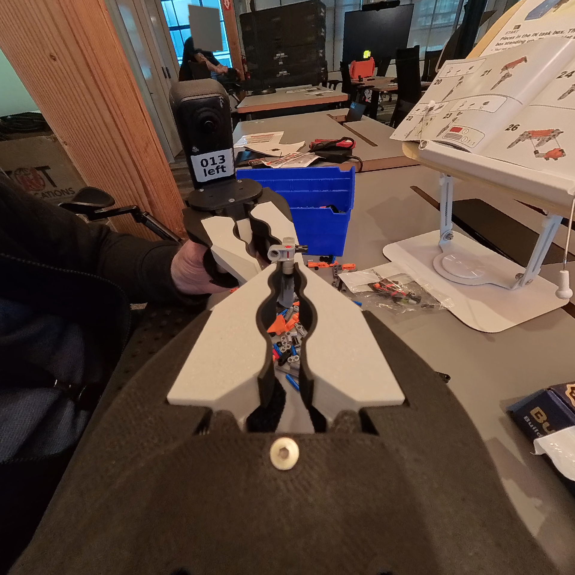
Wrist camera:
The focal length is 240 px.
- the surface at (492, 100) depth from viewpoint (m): 0.28
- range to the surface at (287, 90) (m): 2.29
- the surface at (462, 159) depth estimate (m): 0.29
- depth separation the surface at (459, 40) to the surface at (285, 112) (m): 0.96
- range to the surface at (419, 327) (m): 0.33
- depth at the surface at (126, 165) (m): 0.63
